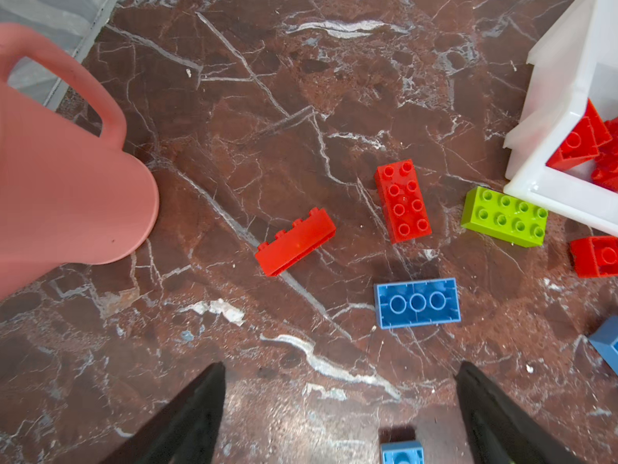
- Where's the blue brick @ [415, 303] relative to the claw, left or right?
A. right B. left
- A
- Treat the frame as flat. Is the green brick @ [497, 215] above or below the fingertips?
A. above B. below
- A
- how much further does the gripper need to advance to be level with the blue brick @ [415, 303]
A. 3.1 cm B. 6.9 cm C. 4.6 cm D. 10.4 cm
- D
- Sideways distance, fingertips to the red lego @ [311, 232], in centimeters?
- left: 2.0 cm
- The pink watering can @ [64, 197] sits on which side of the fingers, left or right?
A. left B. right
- A
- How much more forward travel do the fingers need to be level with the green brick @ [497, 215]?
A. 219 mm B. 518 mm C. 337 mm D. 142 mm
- D
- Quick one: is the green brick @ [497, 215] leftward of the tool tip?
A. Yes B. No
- B
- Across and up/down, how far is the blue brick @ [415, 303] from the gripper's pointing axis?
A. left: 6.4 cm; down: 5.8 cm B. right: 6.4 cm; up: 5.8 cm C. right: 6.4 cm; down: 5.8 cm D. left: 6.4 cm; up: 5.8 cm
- C
